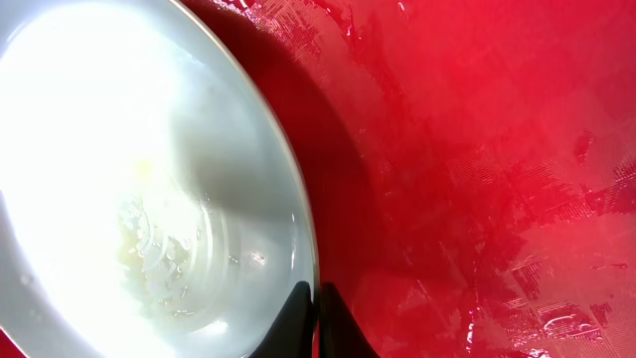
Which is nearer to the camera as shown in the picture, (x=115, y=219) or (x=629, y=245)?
(x=629, y=245)

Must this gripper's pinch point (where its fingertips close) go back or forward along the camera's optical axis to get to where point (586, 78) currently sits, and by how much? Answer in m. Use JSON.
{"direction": "back", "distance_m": 0.019}

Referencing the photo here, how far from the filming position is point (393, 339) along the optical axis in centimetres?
11.0

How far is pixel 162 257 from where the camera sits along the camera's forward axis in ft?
0.431

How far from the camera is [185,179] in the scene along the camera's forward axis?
11.7cm

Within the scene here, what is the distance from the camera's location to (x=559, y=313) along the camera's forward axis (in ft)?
0.299

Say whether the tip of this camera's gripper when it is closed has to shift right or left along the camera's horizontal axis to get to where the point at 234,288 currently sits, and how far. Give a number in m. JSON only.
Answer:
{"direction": "left", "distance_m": 0.031}

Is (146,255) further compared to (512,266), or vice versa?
(146,255)

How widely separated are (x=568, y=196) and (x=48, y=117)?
18.6 cm

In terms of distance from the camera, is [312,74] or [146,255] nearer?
[312,74]

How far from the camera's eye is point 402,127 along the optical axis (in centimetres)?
9.2

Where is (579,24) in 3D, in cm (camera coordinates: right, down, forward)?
(6.1, -3.6, 7.4)

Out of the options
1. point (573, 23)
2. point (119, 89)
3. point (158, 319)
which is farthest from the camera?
point (158, 319)

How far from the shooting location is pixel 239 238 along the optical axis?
0.382 ft

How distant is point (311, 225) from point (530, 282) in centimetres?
6.6

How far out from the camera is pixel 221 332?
13.2 cm

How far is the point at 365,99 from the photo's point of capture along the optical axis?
3.68 inches

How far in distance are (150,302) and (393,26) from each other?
14.4 cm

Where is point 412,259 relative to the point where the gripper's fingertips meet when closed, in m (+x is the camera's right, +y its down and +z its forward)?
(0.031, -0.009, 0.006)

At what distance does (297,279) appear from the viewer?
11.3 centimetres

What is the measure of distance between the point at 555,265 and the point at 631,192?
0.083 ft

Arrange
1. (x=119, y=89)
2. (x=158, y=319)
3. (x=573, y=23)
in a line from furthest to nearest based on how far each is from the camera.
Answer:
(x=158, y=319), (x=119, y=89), (x=573, y=23)

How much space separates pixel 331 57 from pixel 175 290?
11.1 centimetres

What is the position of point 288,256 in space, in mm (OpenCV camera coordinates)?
(-9, 27, 112)

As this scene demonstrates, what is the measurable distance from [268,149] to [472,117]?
0.060m

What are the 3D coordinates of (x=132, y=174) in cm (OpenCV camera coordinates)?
(-7.1, -0.1, 12.5)

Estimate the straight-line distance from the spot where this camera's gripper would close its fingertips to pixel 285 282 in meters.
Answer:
0.024
